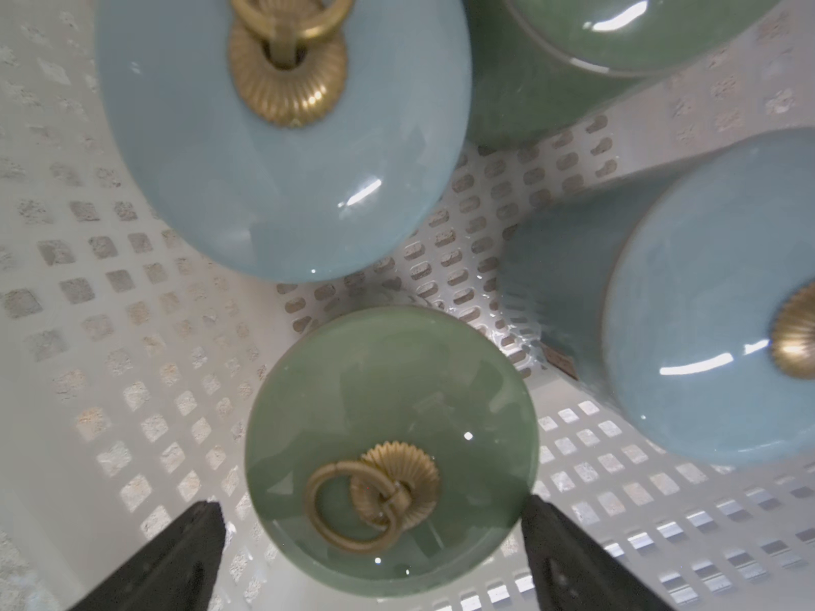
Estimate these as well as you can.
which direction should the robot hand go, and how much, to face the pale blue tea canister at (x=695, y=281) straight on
77 mm to the right, 58 mm up.
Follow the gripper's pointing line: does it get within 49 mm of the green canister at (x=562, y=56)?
No.
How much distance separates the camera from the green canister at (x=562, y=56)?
78 mm.
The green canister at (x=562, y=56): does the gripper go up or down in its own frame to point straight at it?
Up.
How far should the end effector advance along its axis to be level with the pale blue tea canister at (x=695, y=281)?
15 mm.
